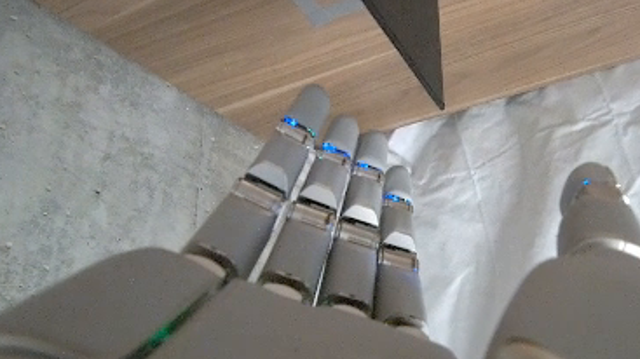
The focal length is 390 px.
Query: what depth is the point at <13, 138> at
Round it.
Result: 0.42 m
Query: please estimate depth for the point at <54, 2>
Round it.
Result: 0.45 m
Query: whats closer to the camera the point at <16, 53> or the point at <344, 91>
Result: the point at <16, 53>
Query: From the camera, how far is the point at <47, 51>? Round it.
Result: 0.46 m
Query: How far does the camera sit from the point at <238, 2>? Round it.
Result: 0.43 m
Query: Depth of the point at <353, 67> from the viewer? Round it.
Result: 0.51 m
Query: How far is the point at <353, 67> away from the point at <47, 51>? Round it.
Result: 0.31 m
